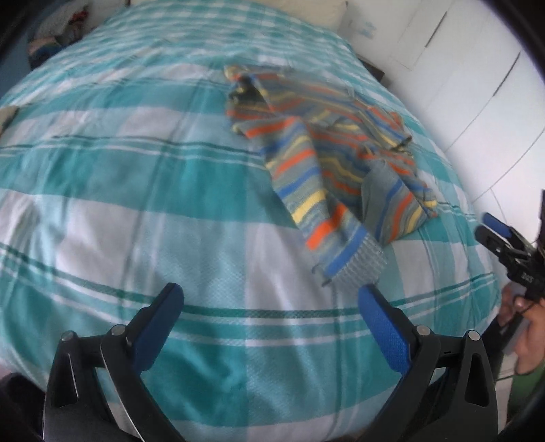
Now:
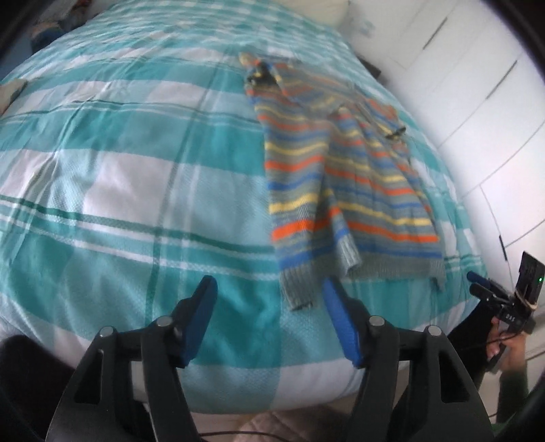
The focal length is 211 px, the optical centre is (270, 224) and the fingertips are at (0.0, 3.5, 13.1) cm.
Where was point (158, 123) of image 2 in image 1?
[126, 161]
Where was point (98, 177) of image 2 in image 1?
[68, 230]
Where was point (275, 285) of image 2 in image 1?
[242, 351]
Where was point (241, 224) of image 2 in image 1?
[206, 284]
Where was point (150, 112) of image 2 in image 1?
[118, 149]
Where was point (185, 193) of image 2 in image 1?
[148, 250]
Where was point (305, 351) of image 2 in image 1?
[274, 413]
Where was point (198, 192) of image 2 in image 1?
[162, 248]
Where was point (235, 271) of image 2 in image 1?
[199, 336]
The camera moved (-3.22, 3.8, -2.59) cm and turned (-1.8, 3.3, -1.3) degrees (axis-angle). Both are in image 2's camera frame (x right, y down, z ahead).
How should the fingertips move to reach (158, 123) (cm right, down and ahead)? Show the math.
Same point in image 1: (126, 161)
Lens distortion: too large to triangulate
Estimated depth ≈ 18.5 cm
Right of the camera ≈ -12.1 cm
Down from the camera ≈ -11.0 cm
Offset = (right, down, depth) - fingertips = (-12.1, -11.0, 18.5) - (0.0, 3.5, 13.1) = (-12.1, -14.5, 5.4) cm
If I closed now, would that point be between the fingertips? no
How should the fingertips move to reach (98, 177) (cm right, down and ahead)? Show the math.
Same point in image 1: (68, 230)
Lens distortion: too large to triangulate
Estimated depth ≈ 13.6 cm
Right of the camera ≈ -15.1 cm
Down from the camera ≈ -4.1 cm
Offset = (right, down, depth) - fingertips = (-15.1, -4.1, 13.6) - (0.0, 3.5, 13.1) = (-15.1, -7.6, 0.5) cm
If I closed now, would that point be between the fingertips? no
